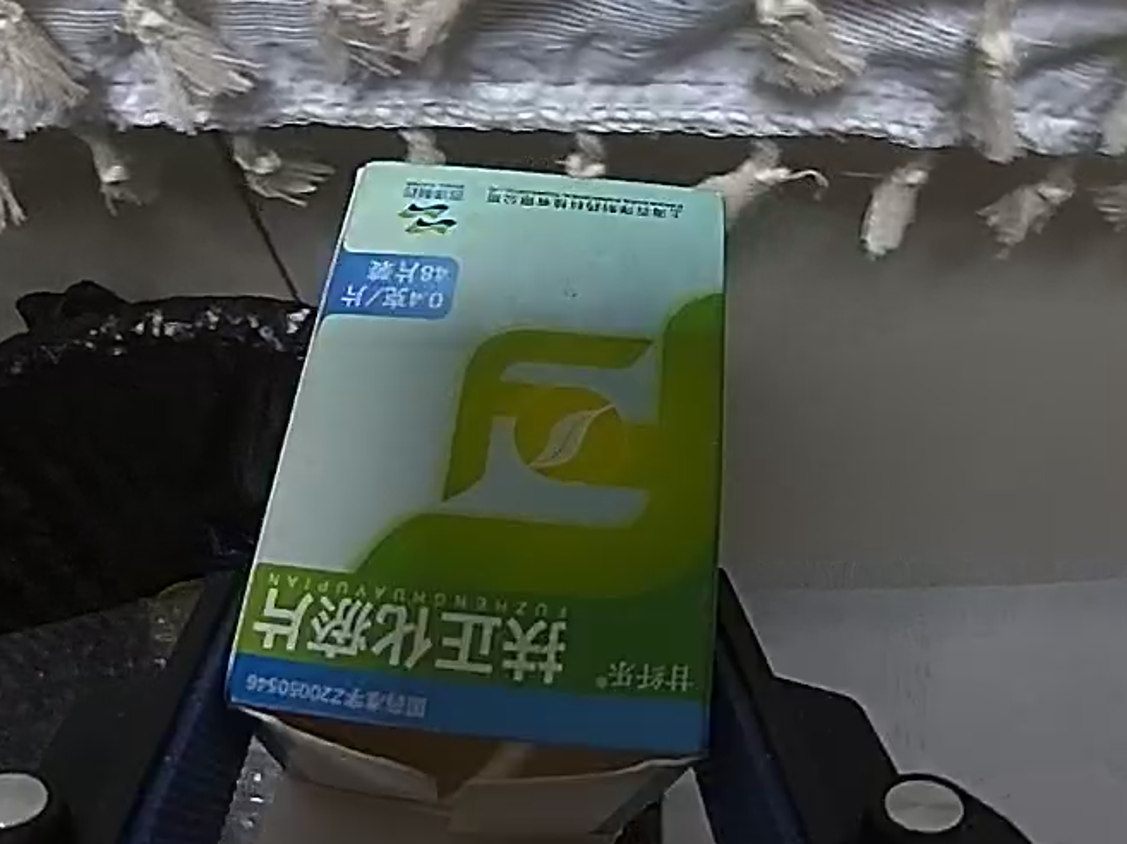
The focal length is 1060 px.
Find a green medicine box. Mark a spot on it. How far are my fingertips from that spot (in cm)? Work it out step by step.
Where the fingertips would meet: at (486, 632), depth ≈ 12.9 cm
Green medicine box: at (500, 491), depth ≈ 11.0 cm
Ahead = object depth − fingertip depth = 11.0 − 12.9 = -1.9 cm
Right of the fingertips ≈ 0.1 cm
Down from the fingertips ≈ -2.1 cm
Straight-line distance = √(ahead² + right² + down²) = √((-1.9)² + 0.1² + (-2.1)²) = 2.8 cm
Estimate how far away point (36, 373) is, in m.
0.320
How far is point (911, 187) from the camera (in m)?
0.188
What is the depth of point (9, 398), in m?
0.322
